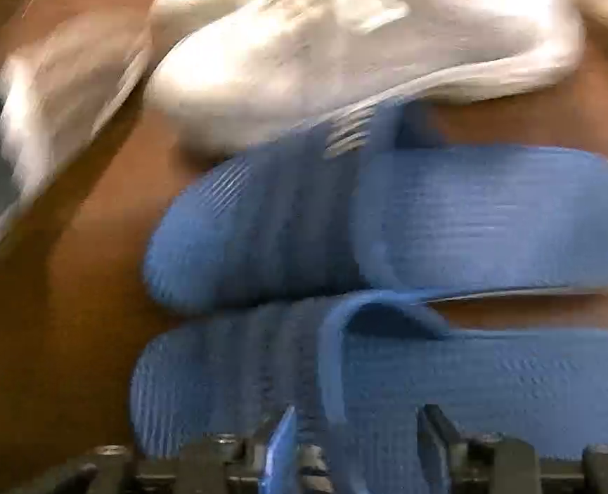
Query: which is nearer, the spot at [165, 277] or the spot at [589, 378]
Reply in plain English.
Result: When the spot at [165, 277] and the spot at [589, 378] are compared by distance to the camera, the closer is the spot at [589, 378].
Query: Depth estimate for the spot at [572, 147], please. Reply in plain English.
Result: The depth of the spot at [572, 147] is 11.2 inches.
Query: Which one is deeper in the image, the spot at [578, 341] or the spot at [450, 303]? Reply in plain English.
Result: Comparing the spot at [450, 303] with the spot at [578, 341], the object at greater depth is the spot at [450, 303].
